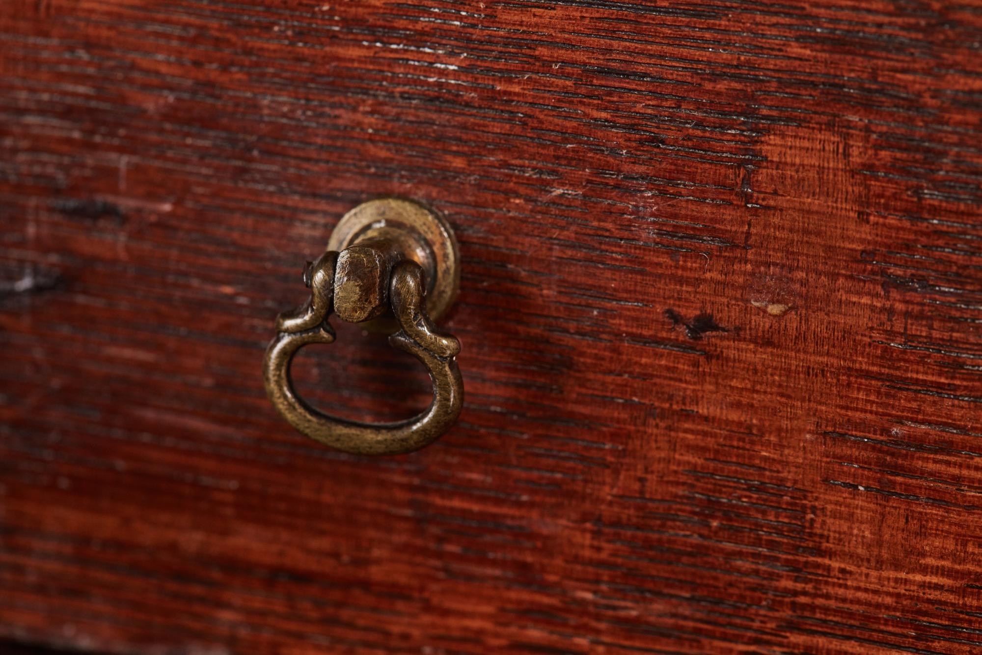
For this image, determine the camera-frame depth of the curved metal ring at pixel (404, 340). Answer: 165 millimeters
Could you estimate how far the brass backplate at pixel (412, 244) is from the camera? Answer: 176 millimeters
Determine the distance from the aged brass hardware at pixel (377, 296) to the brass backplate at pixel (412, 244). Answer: 18 millimeters
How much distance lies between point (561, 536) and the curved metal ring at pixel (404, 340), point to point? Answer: 46 millimeters
